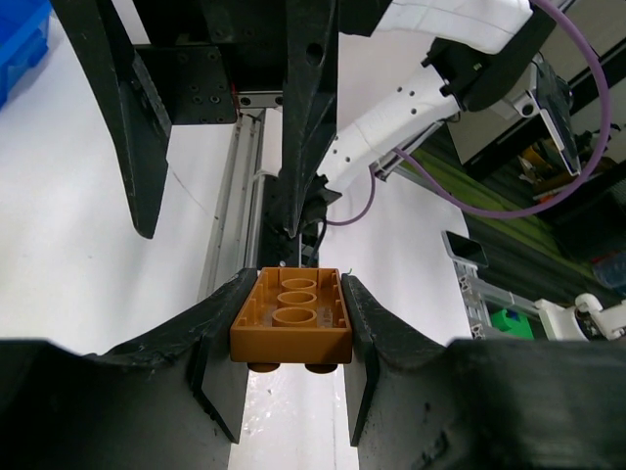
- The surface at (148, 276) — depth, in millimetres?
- Around 483 mm.
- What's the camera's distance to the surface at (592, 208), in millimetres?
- Around 3852 mm.
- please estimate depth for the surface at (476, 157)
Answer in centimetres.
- Around 354.1 cm.
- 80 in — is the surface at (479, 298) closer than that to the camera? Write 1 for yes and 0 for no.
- 1
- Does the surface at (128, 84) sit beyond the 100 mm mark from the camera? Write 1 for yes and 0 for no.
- 1
